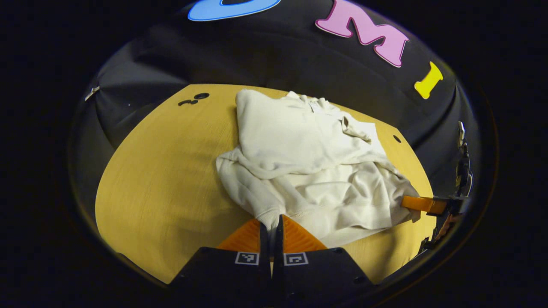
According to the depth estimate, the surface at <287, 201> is 0.174 metres from the camera.
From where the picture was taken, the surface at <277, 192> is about 0.186 metres away.
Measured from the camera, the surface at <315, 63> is 0.314 metres away.
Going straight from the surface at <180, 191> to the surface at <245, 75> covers 0.433 metres.
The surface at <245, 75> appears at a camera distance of 0.379 metres.
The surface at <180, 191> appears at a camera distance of 0.180 metres.
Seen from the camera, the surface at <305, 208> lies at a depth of 0.163 metres.
